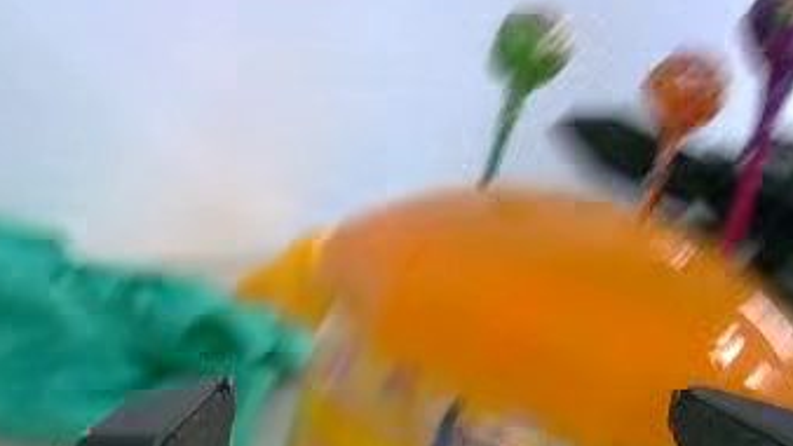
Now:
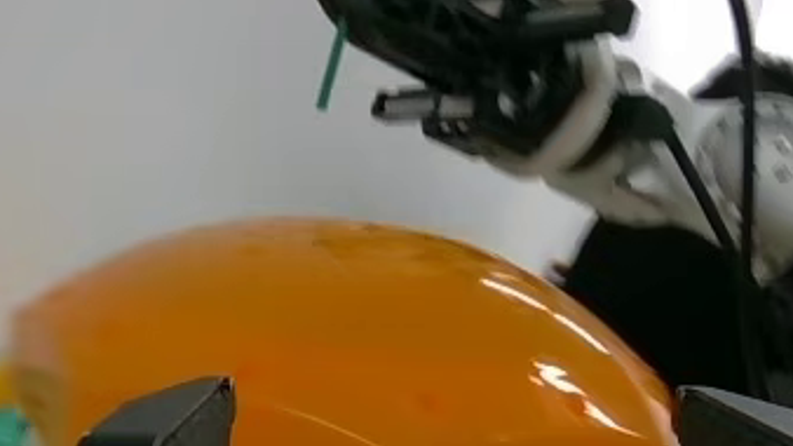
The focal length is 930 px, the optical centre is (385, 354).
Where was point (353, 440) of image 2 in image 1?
[576, 363]
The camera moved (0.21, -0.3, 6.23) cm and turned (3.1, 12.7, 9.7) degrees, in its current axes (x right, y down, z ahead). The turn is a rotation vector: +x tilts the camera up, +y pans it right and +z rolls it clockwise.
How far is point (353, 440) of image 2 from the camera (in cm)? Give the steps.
Match in image 1: (576, 363)
Lens distortion: small
With the camera's turn undone = (576, 363) rotated by (-3.1, -12.7, -9.7) degrees = (371, 398)
Disparity in y = 398 - 440 = -42 px
Pixels from centre = 398 - 354 = 44 px
Depth = (focal length × move down - pixels from centre × move ahead) / disparity = (930 × (-0.3) - 44 × 6.23) / (-42) = (-279 - 274.12) / (-42) = -553.12 / (-42) = 13.2 cm
